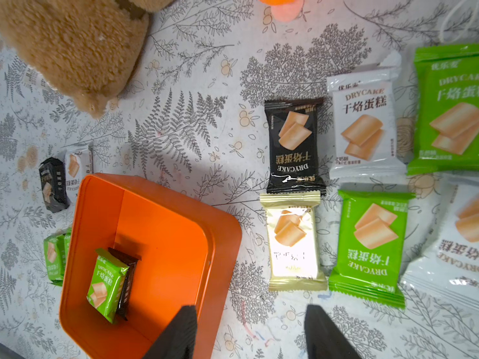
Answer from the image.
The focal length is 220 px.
The sideways and vertical offset from the gripper's axis to the black packet at (295, 176) is 3.8 centimetres right and 1.5 centimetres up.
Centering the tool tip on the orange storage box at (134, 216) calls for a sideways translation of 15.8 centimetres left.
In the plane at right angles to the fingers, the tool must move to align with the green packet at (461, 71) by 14.2 centimetres right and 9.1 centimetres up.
The orange storage box at (134, 216) appears at a camera distance of 29.0 centimetres.
The side-to-side move that centers the gripper on the glossy cream packet at (297, 273) is 4.1 centimetres right.
